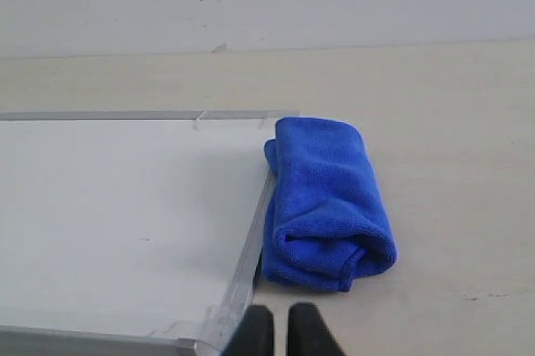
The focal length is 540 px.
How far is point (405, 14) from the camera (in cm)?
62.7
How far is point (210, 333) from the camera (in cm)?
32.8
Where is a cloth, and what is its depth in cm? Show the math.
Location: (327, 201)
Endpoints: (270, 202), (384, 206)
Apparent span = sqrt((384 - 270)**2 + (206 - 202)**2) = 114 px
Physical span ~ 8.2 cm
Distance = focal length * physical span / apparent span = 540 * 8.2 / 114 = 38.8 cm
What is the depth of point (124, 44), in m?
0.712
